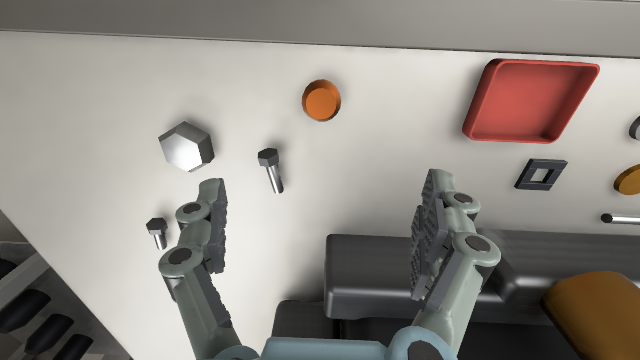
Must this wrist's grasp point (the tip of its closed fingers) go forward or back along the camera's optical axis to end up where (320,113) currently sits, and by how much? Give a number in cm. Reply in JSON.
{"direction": "forward", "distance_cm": 13.6}

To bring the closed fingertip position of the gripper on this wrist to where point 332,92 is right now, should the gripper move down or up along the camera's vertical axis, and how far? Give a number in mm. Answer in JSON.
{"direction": "up", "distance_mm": 109}

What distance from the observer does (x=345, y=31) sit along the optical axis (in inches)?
9.87

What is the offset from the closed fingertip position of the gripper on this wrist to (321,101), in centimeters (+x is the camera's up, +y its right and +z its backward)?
(10.1, 0.0, -12.8)

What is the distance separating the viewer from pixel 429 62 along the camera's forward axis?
269 millimetres

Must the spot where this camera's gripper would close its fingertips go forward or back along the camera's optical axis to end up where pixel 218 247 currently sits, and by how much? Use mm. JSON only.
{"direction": "back", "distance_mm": 47}

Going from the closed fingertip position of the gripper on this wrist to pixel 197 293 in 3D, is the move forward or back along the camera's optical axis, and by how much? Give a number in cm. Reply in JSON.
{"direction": "back", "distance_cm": 6.9}

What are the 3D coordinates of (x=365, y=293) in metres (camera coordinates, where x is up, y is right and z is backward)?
(-0.159, 0.064, -0.329)

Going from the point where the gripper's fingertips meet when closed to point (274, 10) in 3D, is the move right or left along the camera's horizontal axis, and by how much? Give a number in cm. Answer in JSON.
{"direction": "left", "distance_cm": 4.9}

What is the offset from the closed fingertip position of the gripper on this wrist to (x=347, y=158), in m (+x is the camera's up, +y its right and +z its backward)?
(0.040, 0.038, -0.192)

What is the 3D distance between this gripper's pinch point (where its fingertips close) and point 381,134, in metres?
0.20

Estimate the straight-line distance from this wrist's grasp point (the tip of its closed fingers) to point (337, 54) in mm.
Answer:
195

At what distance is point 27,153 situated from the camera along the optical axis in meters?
0.35

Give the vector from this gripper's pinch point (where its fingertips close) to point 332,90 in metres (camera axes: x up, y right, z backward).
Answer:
(0.112, 0.013, -0.124)

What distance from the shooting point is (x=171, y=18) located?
9.80 inches

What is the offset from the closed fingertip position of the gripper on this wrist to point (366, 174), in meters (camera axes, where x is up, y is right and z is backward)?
(0.018, 0.068, -0.205)

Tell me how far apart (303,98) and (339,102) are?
4.3 centimetres

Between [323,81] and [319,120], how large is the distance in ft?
0.15

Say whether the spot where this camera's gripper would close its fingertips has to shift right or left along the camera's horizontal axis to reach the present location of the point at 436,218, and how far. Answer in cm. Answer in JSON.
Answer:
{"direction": "right", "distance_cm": 4.6}

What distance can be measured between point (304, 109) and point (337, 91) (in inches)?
1.74
